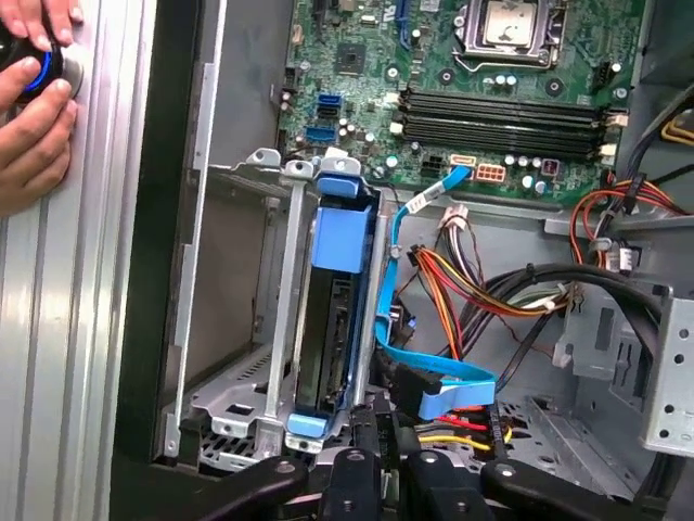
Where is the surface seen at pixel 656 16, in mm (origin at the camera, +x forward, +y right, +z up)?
(296, 216, 173)

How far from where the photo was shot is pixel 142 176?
18.1cm

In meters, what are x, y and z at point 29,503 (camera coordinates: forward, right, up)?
(0.401, -0.299, -0.223)

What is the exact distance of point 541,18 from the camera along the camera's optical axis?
0.982ft

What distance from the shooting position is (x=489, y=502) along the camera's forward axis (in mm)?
108

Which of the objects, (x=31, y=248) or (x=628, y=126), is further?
(x=31, y=248)

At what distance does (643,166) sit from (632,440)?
18.9cm

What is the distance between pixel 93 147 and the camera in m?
0.377

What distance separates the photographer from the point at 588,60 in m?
0.300

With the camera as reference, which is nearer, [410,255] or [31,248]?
[410,255]

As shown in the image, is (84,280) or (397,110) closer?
(397,110)

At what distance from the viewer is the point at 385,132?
32.2cm

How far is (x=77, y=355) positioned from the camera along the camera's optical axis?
38.9 centimetres

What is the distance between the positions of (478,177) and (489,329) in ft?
0.381

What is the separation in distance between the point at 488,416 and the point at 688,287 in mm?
125

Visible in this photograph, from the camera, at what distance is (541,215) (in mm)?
318

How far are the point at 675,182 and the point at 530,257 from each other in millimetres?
112

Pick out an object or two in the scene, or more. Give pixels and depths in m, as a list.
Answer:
- knob (49, 67): 0.349 m
